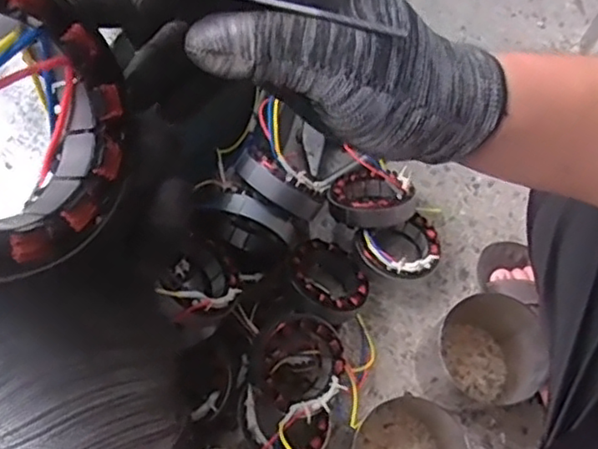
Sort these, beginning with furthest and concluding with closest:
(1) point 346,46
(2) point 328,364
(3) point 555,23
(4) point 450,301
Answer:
(3) point 555,23, (4) point 450,301, (2) point 328,364, (1) point 346,46

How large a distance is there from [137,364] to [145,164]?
0.086 m

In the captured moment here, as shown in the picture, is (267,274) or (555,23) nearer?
(267,274)

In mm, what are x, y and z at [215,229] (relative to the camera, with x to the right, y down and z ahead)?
(-106, 6, 810)

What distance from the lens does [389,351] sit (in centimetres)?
85.0

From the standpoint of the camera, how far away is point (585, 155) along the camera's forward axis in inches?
12.57

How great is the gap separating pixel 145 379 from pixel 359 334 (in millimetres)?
618

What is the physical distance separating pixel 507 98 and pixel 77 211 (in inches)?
7.55

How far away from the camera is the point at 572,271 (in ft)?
1.578

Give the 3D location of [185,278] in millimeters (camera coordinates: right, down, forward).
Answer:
(-130, 61, 732)

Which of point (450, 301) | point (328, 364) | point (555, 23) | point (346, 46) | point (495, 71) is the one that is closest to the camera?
point (346, 46)

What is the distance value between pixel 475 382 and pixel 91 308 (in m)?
0.675

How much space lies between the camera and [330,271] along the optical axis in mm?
869

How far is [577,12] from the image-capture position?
40.42 inches

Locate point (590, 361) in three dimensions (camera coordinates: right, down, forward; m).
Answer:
(0.230, 0.108, 0.505)

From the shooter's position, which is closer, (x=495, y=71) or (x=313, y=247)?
(x=495, y=71)

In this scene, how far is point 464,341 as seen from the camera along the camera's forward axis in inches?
33.84

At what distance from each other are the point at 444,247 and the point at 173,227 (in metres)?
0.669

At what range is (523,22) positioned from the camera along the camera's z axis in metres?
1.022

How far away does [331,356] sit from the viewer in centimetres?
77.2

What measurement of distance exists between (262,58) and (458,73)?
8.8 centimetres

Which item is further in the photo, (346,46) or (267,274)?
(267,274)

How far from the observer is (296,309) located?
32.27 inches
